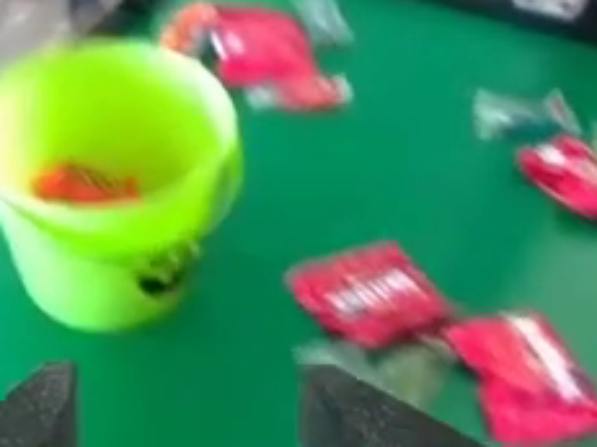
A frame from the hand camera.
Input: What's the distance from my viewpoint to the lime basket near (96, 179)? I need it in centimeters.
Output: about 52.0 cm
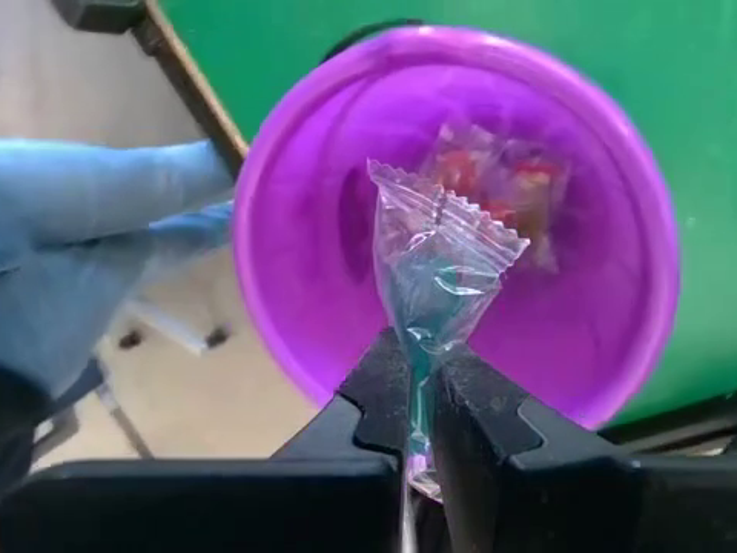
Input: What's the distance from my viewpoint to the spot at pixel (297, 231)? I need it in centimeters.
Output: about 23.8 cm
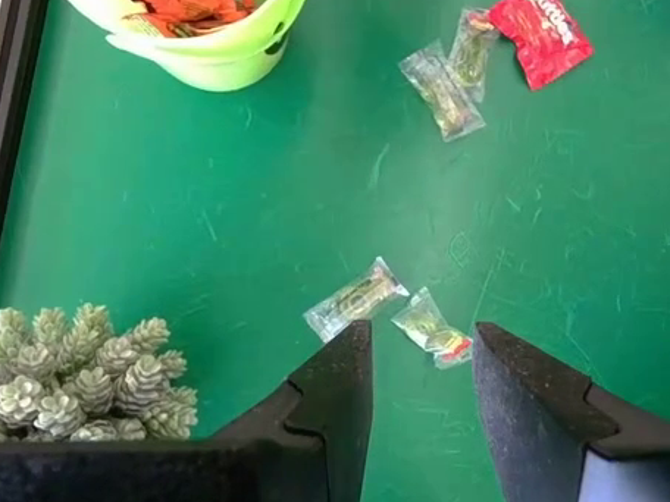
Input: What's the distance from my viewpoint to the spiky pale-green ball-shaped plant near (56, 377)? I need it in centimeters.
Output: about 27.6 cm
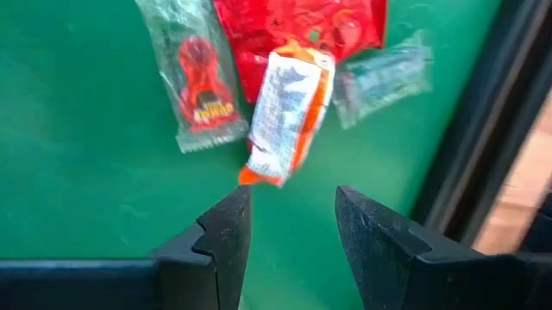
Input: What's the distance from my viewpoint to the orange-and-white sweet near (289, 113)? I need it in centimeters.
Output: about 14.9 cm
